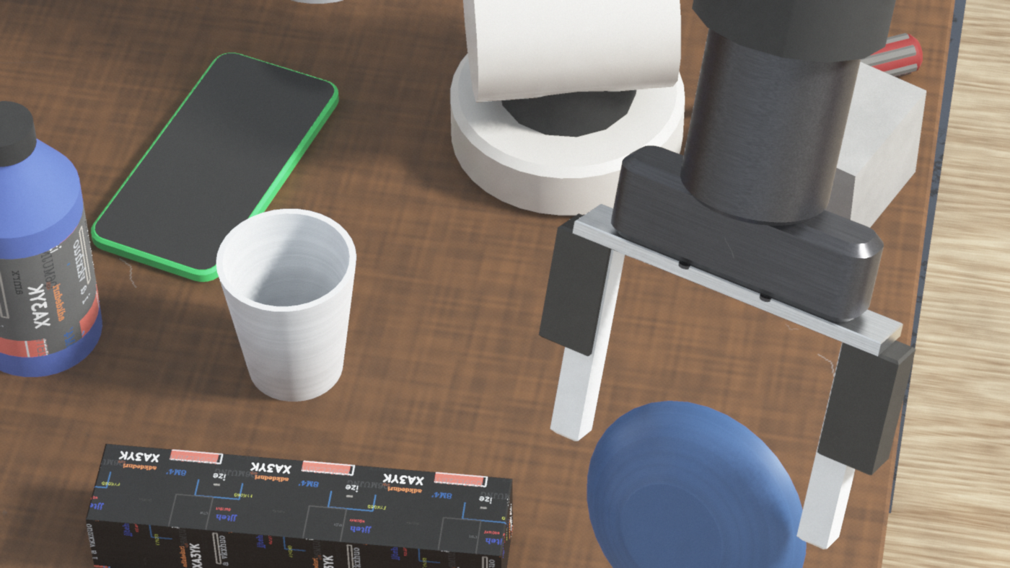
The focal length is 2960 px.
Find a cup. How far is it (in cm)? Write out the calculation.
Location: (289, 276)
Opposite edges: (269, 395), (292, 209)
Apparent span = sqrt((292 - 269)**2 + (395 - 209)**2) = 187 px
Actual span ~ 9.2 cm
Distance = focal length * actual span / apparent span = 2960 * 9.2 / 187 = 145.6 cm
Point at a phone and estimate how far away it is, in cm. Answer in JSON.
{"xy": [214, 164], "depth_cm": 152.8}
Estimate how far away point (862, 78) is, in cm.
149.6
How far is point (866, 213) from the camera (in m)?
1.491
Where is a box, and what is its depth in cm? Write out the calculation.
Location: (291, 514)
Opposite edges: (89, 504), (510, 540)
Apparent span = sqrt((510 - 89)**2 + (540 - 504)**2) = 423 px
Actual span ~ 19.2 cm
Distance = focal length * actual span / apparent span = 2960 * 19.2 / 423 = 134.4 cm
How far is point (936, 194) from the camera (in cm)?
214.8
